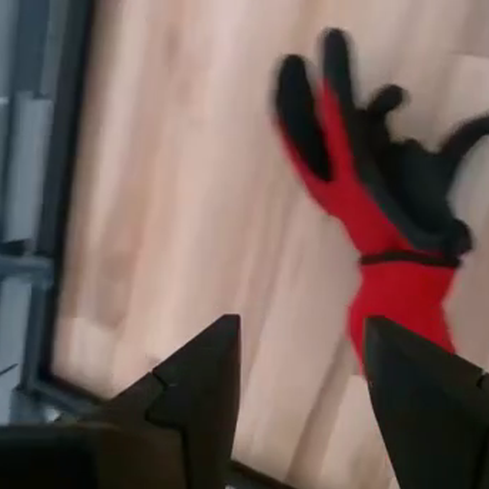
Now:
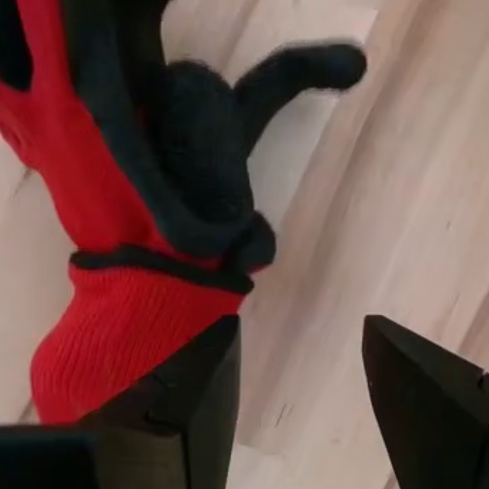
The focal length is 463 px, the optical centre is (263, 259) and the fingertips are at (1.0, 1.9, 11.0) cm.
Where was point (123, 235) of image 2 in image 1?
[387, 243]
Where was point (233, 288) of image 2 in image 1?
[448, 265]
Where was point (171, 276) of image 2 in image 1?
[414, 263]
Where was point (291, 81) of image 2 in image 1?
[471, 137]
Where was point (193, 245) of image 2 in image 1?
[423, 245]
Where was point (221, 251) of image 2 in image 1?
[438, 246]
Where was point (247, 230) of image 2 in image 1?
[452, 232]
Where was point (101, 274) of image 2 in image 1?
[376, 266]
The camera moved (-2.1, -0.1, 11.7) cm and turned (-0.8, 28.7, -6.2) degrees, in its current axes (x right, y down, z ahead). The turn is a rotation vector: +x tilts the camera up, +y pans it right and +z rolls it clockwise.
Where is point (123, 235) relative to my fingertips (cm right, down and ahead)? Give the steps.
Match in image 1: (387, 243)
Lens distortion: small, but the parallax is too slight for a reliable depth
Depth by eye ≈ 11.7 cm
Right of the camera = (x − centre x) × depth / focal length = (123 − 263) × 11.7 / 463 = -3.5 cm
Down from the camera = (y − centre y) × depth / focal length = (235 − 259) × 11.7 / 463 = -0.6 cm
Offset = (right, down, depth) − fingertips = (-3.5, -0.6, 11.7) − (1.0, 1.9, 11.0) = (-4.5, -2.5, 0.7) cm
Between the fingers? no
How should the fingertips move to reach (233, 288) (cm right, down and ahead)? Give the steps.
Match in image 1: (448, 265)
Lens distortion: small, but the parallax is too slight for a reliable depth
Depth by eye ≈ 12.3 cm
Right of the camera = (x − centre x) × depth / focal length = (233 − 263) × 12.3 / 463 = -0.8 cm
Down from the camera = (y − centre y) × depth / focal length = (288 − 259) × 12.3 / 463 = 0.8 cm
Offset = (right, down, depth) − fingertips = (-0.8, 0.8, 12.3) − (1.0, 1.9, 11.0) = (-1.8, -1.1, 1.3) cm
Between the fingers? no
